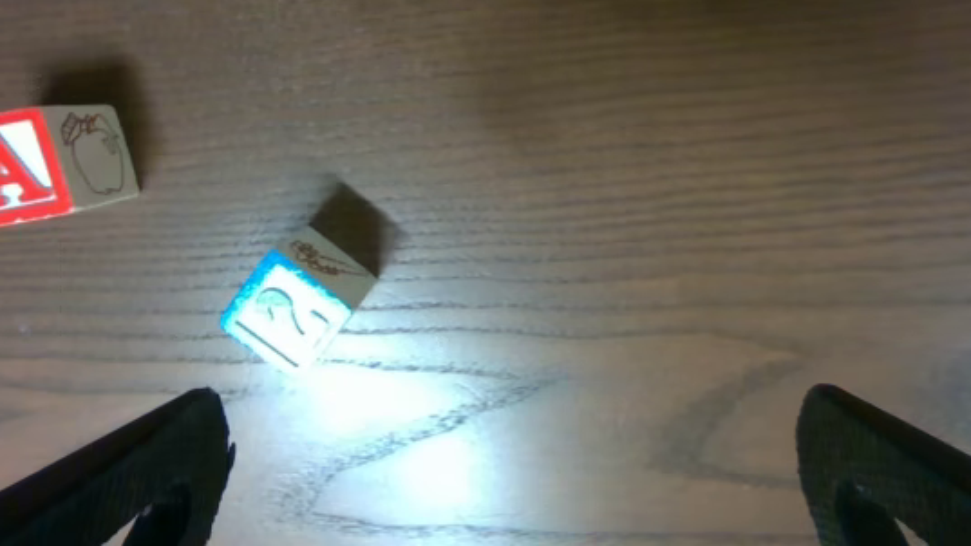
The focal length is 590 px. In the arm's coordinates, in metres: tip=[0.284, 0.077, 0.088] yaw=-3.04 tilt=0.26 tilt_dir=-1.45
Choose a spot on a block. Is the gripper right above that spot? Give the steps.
Block: pixel (37, 158)
Going straight down, the gripper lands at: (507, 274)
Offset right in the image: about -0.127 m
Offset up in the image: about 0.039 m
Image right, in the arm's axes = (cos(yaw), sin(yaw)) = (cos(-3.04), sin(-3.04)) = (-0.995, -0.101)
Image up, in the arm's axes = (-sin(yaw), cos(yaw)) = (0.101, -0.995)
Move = offset right * image right + offset up * image up = -0.127 * (-0.995, -0.101) + 0.039 * (0.101, -0.995) = (0.130, -0.026) m
Target = tip + move = (0.284, 0.077) + (0.130, -0.026) = (0.414, 0.051) m
Length of the move = sqrt(0.130^2 + (-0.026)^2) = 0.133 m
Lined up (within 0.02 m)? 0.133 >= 0.02, so no
